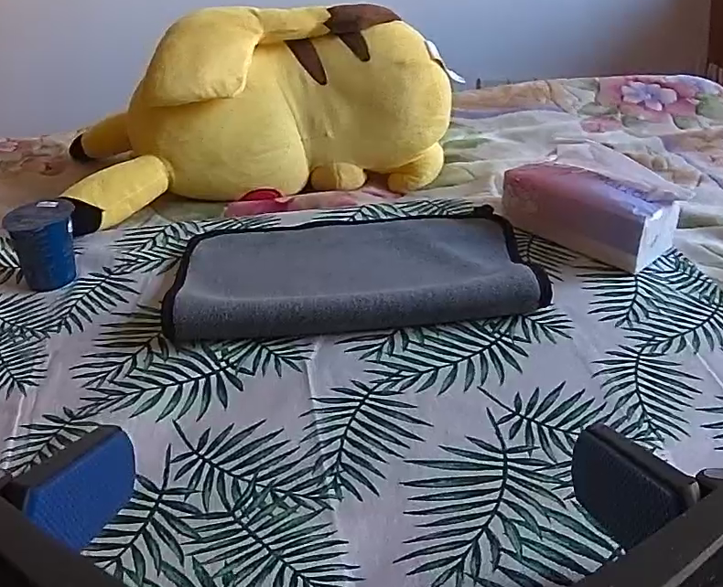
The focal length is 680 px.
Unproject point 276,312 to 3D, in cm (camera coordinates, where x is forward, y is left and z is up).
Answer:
(49.4, 6.1, -1.4)

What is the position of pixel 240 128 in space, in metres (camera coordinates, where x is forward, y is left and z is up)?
(0.726, 0.133, 0.181)

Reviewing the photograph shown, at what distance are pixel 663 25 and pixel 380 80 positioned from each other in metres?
1.441

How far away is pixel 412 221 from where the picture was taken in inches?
25.43

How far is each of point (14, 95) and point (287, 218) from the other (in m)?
1.392

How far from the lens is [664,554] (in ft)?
0.240

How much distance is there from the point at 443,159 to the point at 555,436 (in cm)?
50.7

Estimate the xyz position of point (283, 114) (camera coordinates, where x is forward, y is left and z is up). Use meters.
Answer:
(0.747, 0.088, 0.201)

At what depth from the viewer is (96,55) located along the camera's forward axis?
5.376 feet

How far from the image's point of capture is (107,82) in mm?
1681

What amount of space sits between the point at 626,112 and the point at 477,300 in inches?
26.99

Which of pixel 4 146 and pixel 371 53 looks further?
pixel 4 146

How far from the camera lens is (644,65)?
182.1cm

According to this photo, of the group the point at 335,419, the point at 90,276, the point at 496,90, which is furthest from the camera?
the point at 496,90

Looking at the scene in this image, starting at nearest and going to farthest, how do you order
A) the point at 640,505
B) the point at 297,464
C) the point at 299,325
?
the point at 640,505, the point at 297,464, the point at 299,325

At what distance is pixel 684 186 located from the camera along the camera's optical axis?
785 mm

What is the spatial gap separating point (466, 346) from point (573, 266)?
0.535 feet

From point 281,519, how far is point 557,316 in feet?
0.902

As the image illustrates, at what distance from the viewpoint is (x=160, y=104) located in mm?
694

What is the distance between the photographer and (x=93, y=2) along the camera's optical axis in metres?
1.563

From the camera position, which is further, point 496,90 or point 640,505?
point 496,90

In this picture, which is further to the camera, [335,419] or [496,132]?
[496,132]

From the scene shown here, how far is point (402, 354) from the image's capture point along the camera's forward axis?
478mm
